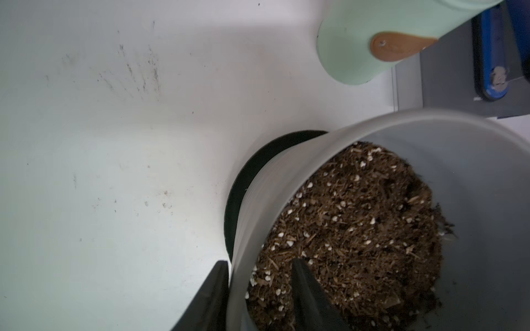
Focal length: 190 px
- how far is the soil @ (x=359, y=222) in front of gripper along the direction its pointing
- About 0.052 m, forward only.
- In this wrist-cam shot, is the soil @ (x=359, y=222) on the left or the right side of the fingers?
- Right, I think.
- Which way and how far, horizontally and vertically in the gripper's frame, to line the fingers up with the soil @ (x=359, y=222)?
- Move 0.080 m right and 0.021 m down.
